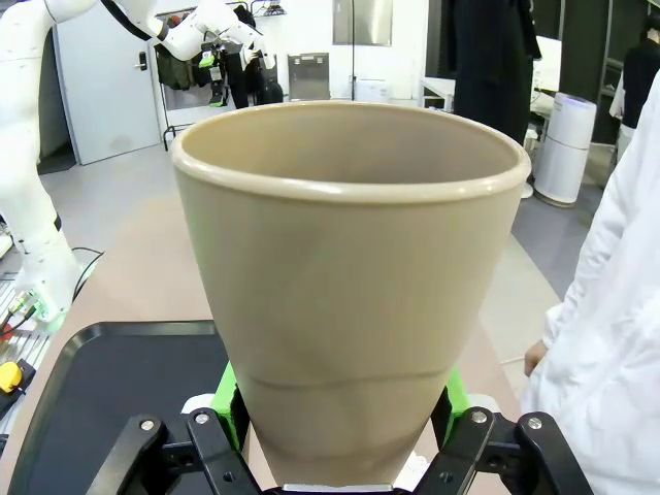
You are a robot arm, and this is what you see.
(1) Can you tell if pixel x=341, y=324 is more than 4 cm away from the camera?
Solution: yes
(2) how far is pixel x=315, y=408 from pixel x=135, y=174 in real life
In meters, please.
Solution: 3.549 m or so.
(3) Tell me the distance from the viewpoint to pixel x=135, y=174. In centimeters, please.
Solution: I'd say 303.2 cm.
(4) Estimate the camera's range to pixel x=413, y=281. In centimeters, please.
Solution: 6.1 cm or so.
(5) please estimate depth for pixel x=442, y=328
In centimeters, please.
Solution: 7.2 cm from the camera.
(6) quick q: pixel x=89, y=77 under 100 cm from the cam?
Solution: no
